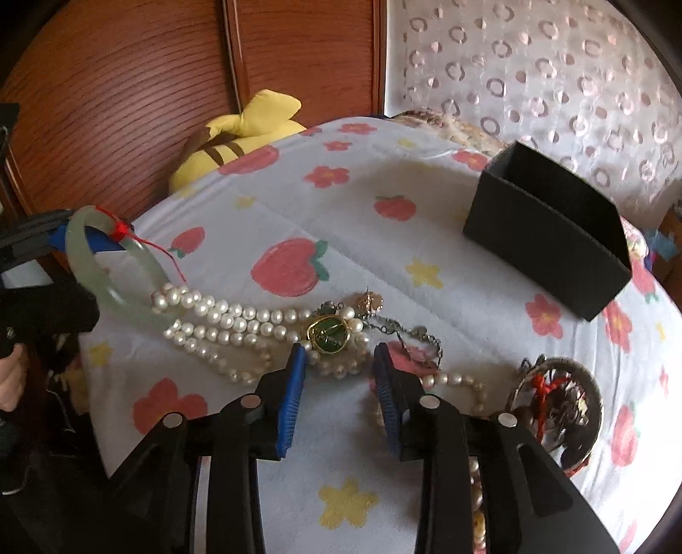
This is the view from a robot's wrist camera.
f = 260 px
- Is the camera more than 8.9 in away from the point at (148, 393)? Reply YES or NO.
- NO
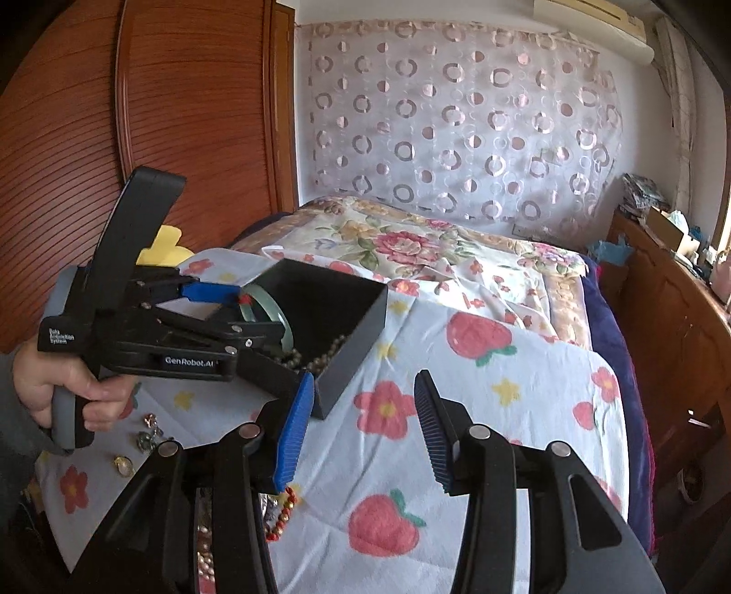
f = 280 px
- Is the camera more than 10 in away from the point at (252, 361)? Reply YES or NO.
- NO
